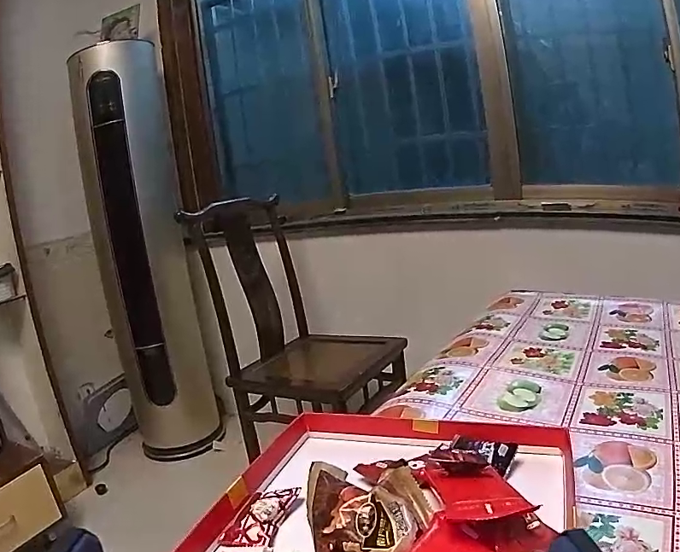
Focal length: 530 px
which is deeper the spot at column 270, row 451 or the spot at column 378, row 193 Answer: the spot at column 378, row 193
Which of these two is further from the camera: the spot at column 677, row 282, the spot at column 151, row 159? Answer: the spot at column 151, row 159
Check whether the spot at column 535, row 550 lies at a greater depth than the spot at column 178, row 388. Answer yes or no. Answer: no
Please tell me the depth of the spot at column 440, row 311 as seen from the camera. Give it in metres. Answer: 1.78 metres
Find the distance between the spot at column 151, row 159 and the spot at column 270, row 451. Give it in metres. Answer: 1.74 metres
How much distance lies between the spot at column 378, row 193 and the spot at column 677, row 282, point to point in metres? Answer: 1.13 metres
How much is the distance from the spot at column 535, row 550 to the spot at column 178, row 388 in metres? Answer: 1.92 metres
